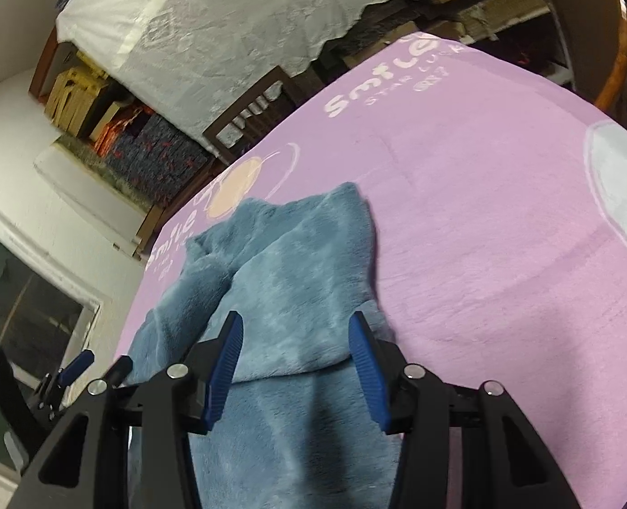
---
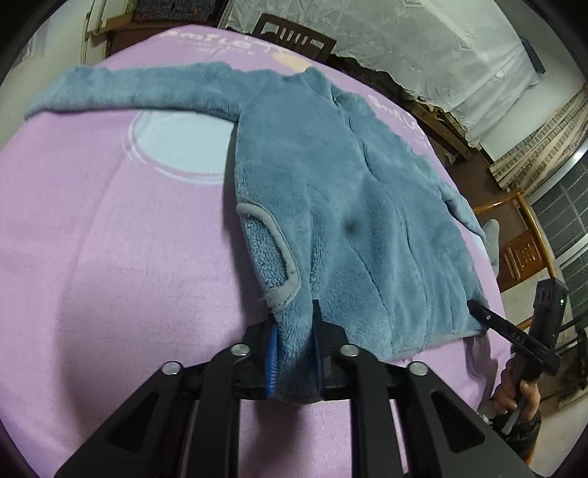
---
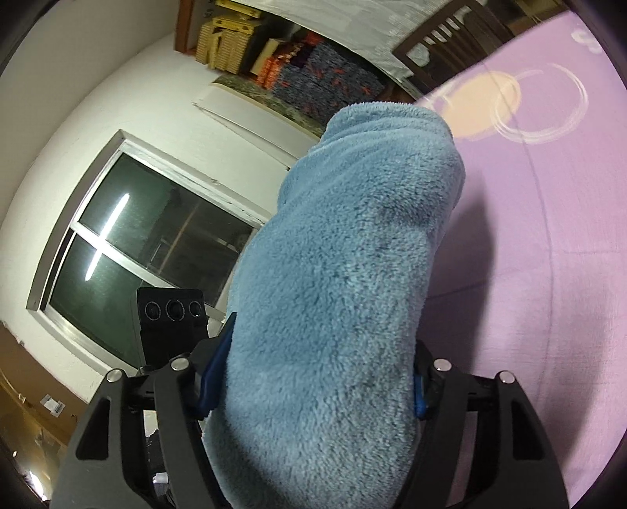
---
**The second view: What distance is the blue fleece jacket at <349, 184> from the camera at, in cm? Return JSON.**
{"result_cm": 20.2}

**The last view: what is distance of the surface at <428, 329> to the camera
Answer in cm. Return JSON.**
{"result_cm": 18.0}

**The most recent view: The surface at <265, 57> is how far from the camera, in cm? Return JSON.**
{"result_cm": 97.8}

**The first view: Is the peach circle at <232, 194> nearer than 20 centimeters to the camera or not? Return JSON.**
{"result": false}

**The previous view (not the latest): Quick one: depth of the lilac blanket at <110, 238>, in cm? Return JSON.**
{"result_cm": 10.0}

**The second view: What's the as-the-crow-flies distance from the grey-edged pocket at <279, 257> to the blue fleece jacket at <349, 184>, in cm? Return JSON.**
{"result_cm": 12.0}

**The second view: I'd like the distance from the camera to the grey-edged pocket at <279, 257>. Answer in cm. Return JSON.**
{"result_cm": 12.0}

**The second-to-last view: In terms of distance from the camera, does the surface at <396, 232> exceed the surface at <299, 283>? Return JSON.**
{"result": true}

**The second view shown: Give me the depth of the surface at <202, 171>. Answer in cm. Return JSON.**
{"result_cm": 15.1}

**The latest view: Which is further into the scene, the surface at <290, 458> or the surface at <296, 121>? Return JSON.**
{"result": "surface at <296, 121>"}

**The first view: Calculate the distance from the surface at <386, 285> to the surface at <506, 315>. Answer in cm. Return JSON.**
{"result_cm": 8.6}

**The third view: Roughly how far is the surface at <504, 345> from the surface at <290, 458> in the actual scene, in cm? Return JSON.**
{"result_cm": 14.5}

